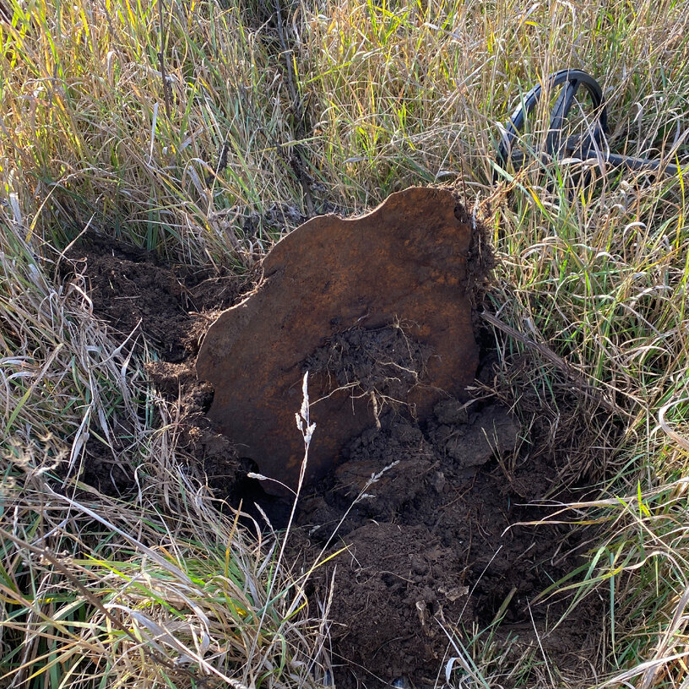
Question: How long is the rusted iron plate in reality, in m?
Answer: 0.56 metres

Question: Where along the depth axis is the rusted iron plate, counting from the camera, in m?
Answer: 1.45 metres

